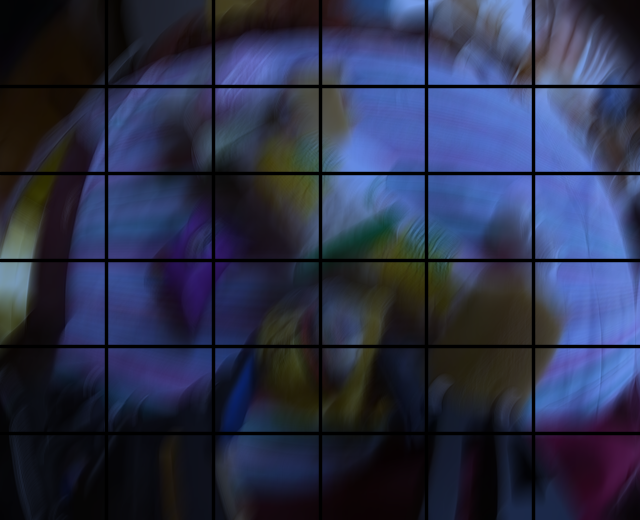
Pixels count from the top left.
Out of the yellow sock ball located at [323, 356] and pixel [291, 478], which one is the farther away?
pixel [291, 478]

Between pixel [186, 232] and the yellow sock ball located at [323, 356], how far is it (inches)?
about 4.3 inches

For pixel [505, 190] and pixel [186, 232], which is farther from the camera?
pixel [505, 190]

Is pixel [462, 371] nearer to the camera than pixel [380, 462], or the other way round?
pixel [462, 371]

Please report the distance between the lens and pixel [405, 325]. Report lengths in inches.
about 5.7 inches

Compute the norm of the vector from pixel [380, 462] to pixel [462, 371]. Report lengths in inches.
about 3.4 inches

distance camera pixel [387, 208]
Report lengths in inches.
about 5.6 inches

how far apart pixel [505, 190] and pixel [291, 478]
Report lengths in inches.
about 11.4 inches

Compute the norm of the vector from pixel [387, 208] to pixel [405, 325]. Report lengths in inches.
about 2.9 inches

